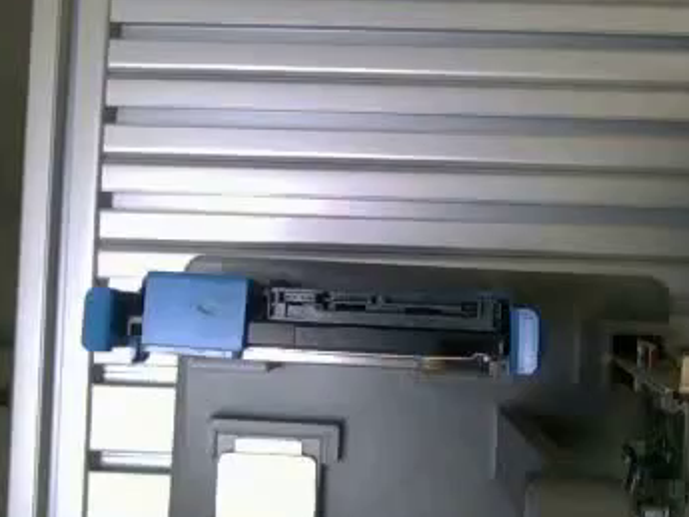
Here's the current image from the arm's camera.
### Estimate the camera's range to the spot at pixel (72,386).
36.7 cm

### Length of the straight line joining the gpu @ (652,466) and the spot at pixel (6,454)?
117.1 cm

### In terms of distance to the camera, which is greater: the gpu @ (652,466) or the spot at pixel (102,416)?
the spot at pixel (102,416)

